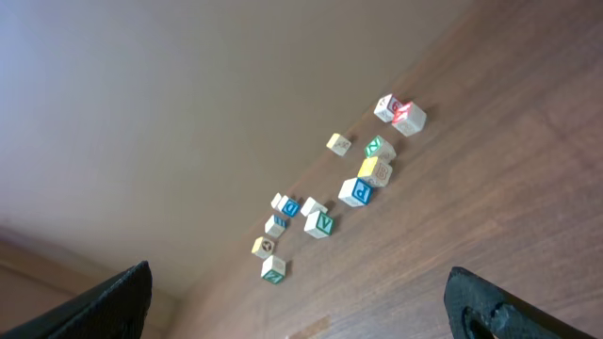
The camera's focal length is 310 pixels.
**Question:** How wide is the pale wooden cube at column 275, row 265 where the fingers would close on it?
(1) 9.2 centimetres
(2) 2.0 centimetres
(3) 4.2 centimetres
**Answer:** 3

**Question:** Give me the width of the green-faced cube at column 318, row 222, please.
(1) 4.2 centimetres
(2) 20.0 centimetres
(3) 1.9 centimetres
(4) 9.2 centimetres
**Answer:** 1

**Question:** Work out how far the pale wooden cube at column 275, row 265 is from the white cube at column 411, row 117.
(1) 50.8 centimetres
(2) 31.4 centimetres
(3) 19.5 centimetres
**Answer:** 2

